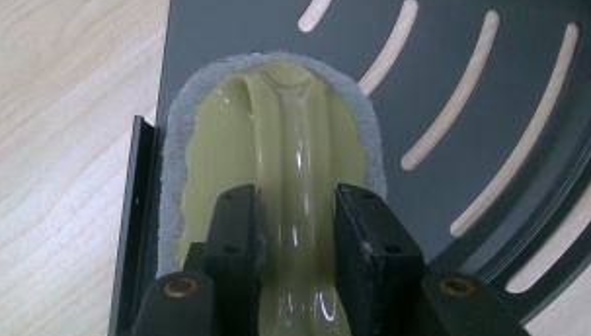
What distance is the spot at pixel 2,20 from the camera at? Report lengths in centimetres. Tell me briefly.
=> Seen from the camera, the spot at pixel 2,20 lies at a depth of 18.0 centimetres.
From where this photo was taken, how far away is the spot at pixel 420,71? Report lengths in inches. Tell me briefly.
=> The spot at pixel 420,71 is at a depth of 8.3 inches.
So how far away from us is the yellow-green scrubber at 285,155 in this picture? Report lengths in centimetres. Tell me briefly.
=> Seen from the camera, the yellow-green scrubber at 285,155 lies at a depth of 10.6 centimetres.
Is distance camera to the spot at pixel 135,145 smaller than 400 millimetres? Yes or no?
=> Yes
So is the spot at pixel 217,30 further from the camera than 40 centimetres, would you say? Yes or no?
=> No
